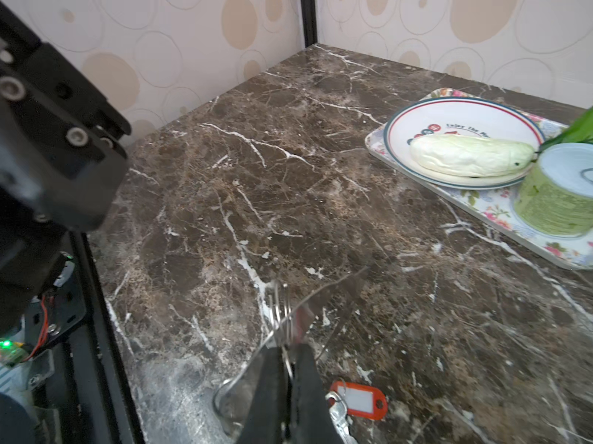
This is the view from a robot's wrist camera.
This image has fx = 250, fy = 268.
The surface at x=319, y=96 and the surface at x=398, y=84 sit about 0.165 m from each other.
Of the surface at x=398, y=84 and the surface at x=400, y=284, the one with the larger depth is the surface at x=398, y=84.
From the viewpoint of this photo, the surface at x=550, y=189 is 0.255 m away.
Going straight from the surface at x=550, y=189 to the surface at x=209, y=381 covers 0.384 m.
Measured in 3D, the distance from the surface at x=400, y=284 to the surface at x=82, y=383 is 0.356 m.
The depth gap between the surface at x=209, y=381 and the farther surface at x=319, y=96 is 0.295 m.
